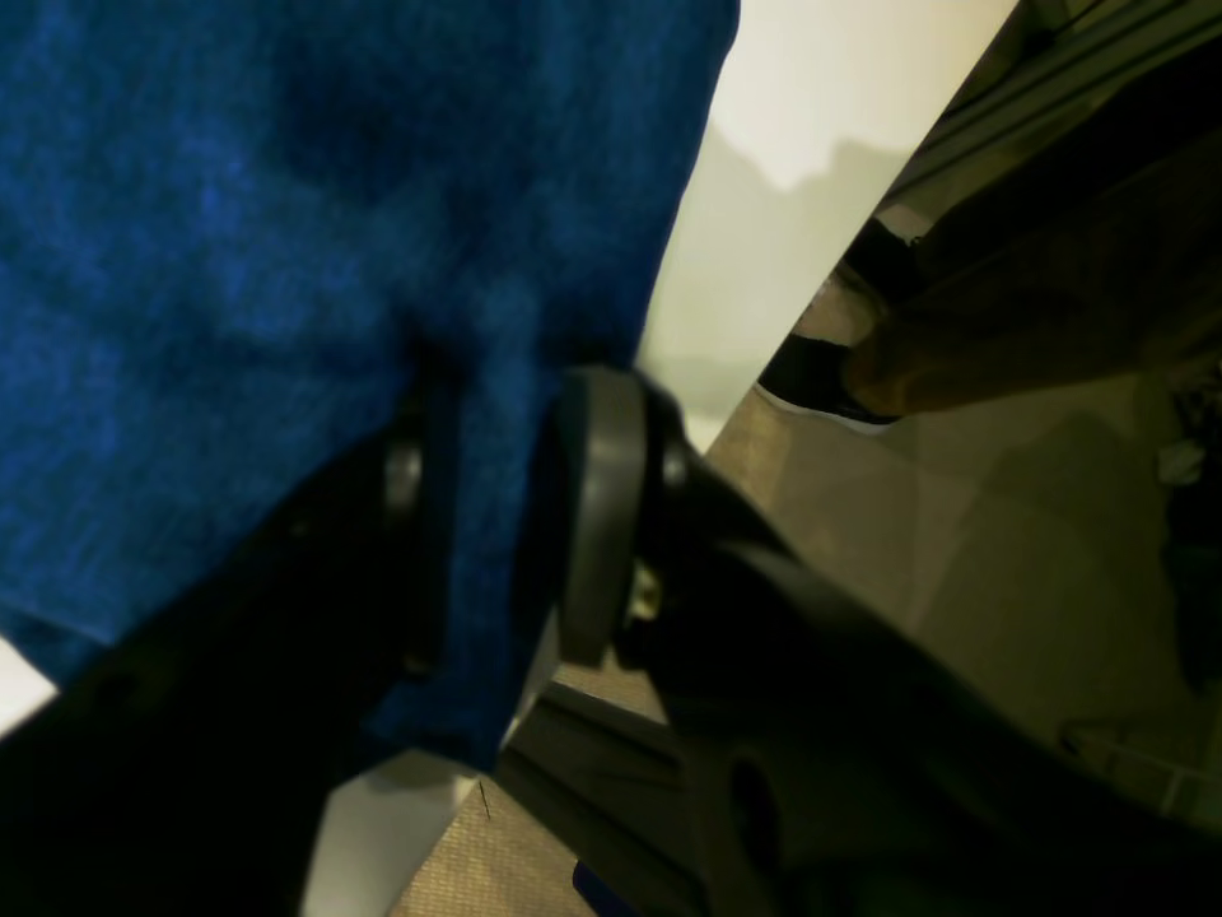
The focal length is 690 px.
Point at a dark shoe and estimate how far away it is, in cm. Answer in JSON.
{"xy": [802, 380], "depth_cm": 113.9}
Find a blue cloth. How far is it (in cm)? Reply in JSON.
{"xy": [117, 227], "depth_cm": 11.7}
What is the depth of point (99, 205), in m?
0.117
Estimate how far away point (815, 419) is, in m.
1.177
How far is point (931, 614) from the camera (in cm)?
122.8
